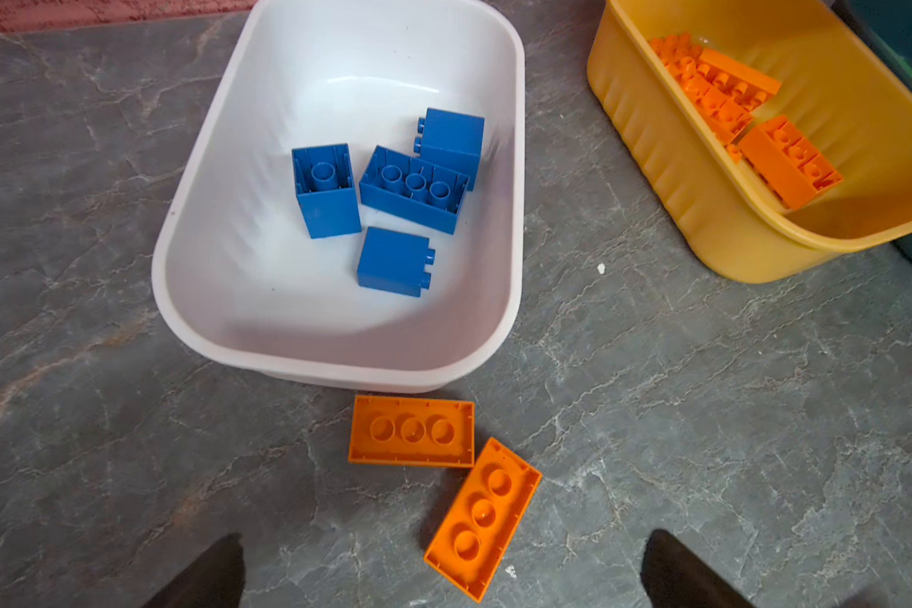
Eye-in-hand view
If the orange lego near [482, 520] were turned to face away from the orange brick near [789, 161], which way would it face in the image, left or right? left
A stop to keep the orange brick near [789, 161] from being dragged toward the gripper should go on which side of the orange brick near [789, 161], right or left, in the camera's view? left
